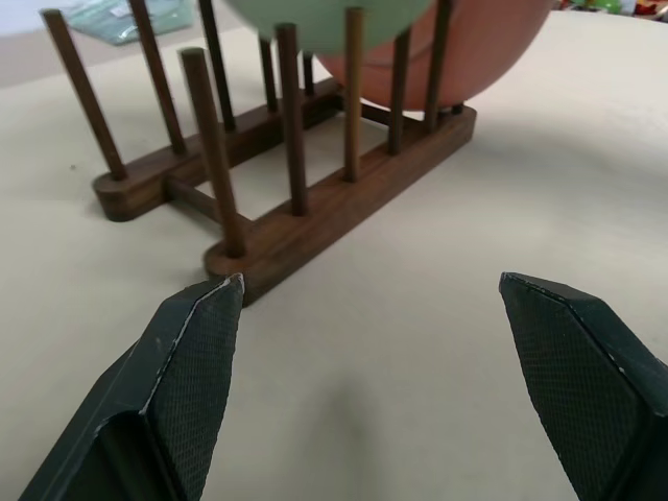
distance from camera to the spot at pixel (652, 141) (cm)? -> 25.7
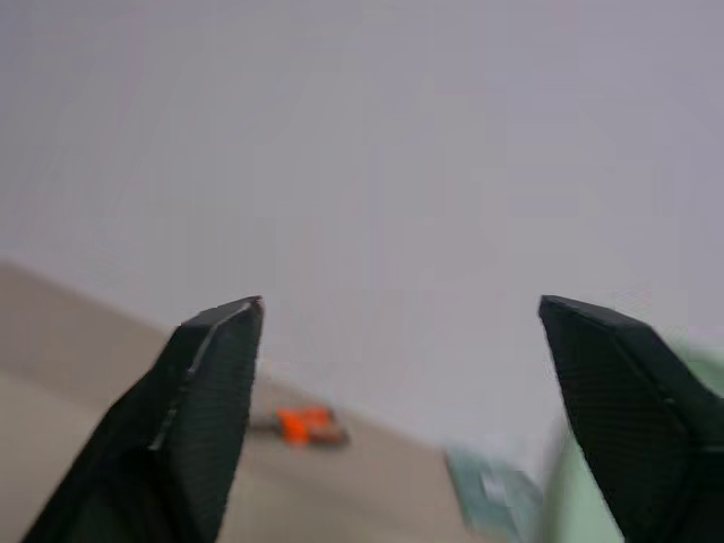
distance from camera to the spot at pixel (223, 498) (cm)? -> 7.5
